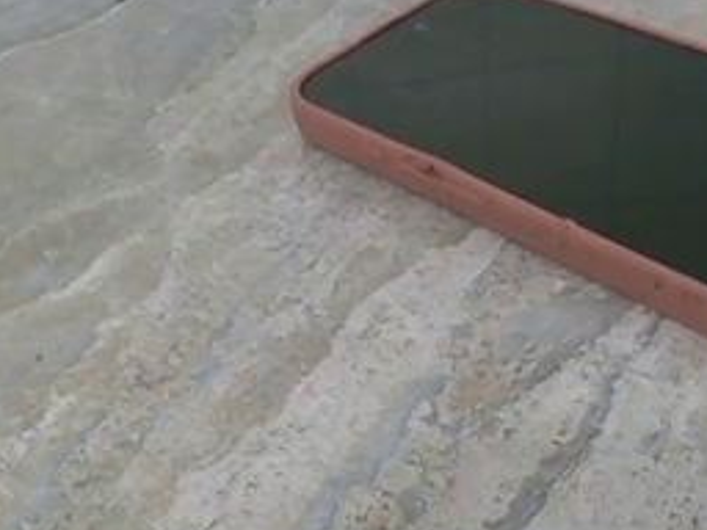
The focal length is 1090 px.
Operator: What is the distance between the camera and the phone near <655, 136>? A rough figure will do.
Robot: The camera is 23 cm from the phone near <655, 136>.
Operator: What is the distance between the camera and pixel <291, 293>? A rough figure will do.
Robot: The camera is 23 cm from pixel <291, 293>.
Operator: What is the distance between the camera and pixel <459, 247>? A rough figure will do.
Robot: The camera is 23 cm from pixel <459, 247>.
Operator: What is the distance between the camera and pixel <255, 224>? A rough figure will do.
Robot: The camera is 25 cm from pixel <255, 224>.
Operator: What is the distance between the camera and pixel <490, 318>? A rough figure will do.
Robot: The camera is 21 cm from pixel <490, 318>.
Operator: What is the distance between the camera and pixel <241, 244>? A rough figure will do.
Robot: The camera is 24 cm from pixel <241, 244>.
